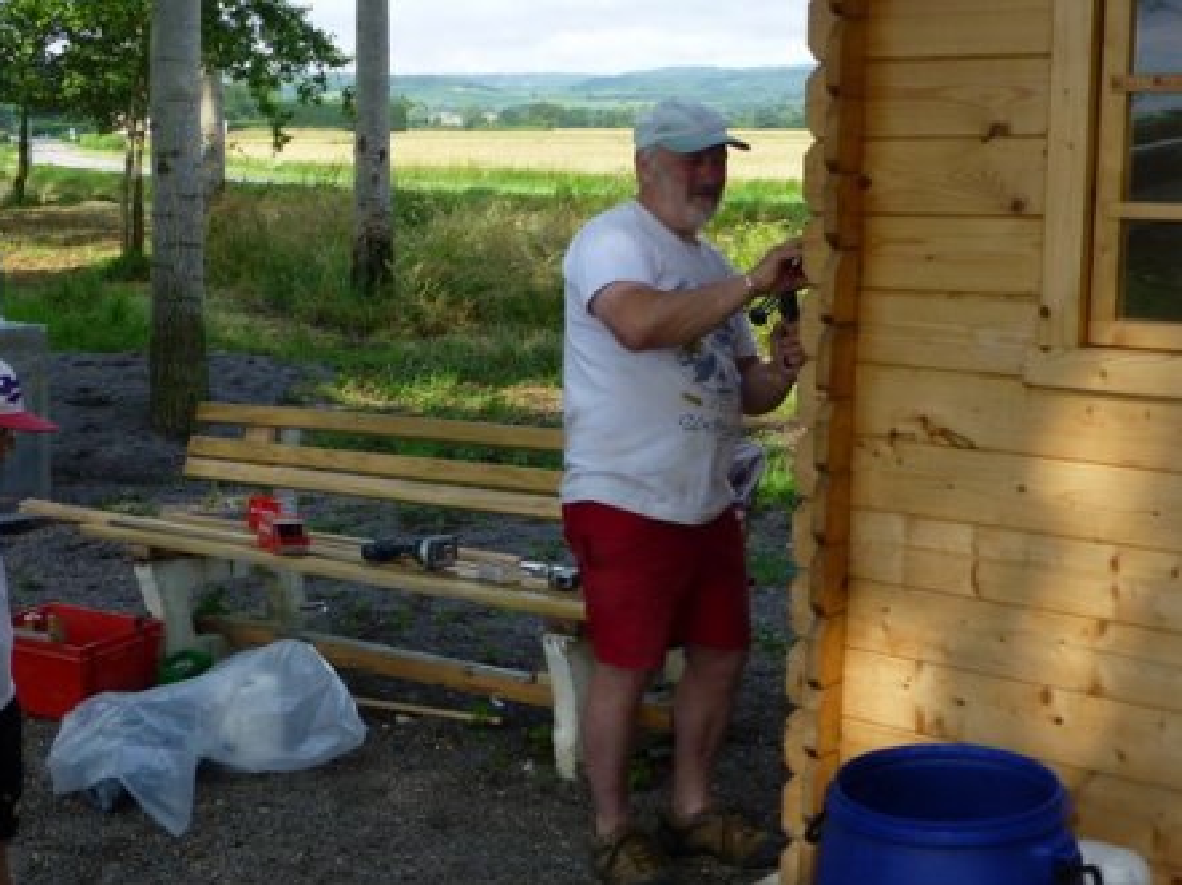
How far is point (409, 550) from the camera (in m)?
6.25
